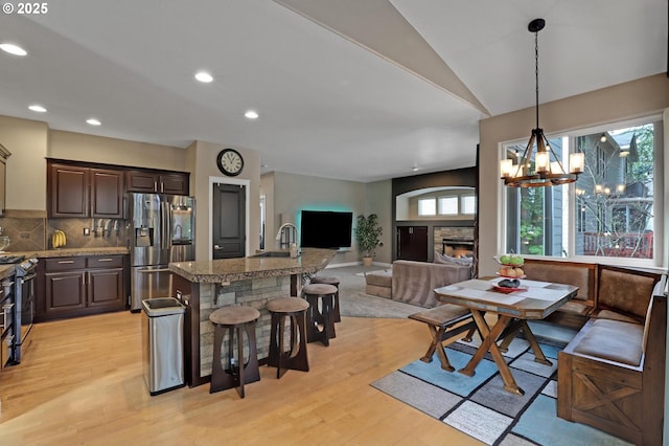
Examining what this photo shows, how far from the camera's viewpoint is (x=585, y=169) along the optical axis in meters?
3.74

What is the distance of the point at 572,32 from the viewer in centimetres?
284

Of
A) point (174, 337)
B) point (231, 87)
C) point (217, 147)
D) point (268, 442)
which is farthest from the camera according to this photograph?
point (217, 147)

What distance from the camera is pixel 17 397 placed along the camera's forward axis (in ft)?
7.97

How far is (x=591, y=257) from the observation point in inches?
143

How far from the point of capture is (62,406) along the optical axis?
2.32 m

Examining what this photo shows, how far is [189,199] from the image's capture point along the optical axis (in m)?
5.20

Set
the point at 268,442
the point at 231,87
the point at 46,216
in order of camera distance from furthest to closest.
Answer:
the point at 46,216 → the point at 231,87 → the point at 268,442

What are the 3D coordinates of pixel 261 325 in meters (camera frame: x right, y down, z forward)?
(-0.69, 0.97, 3.05)

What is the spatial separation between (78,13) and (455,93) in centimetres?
339

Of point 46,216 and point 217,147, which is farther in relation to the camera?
point 217,147

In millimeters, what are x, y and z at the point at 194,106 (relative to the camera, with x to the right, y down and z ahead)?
(-1687, -1409, 3873)

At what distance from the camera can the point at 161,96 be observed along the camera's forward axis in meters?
3.58

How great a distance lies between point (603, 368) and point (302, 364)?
2203mm

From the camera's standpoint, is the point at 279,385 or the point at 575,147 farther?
the point at 575,147

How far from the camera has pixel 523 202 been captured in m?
4.23

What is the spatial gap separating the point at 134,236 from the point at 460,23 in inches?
193

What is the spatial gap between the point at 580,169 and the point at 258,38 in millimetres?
2906

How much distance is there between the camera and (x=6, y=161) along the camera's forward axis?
4188 mm

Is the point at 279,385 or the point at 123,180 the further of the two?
the point at 123,180

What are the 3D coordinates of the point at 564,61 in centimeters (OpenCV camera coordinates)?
(227, -159, 316)

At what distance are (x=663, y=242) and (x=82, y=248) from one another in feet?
24.0

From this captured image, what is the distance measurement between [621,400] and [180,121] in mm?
5223
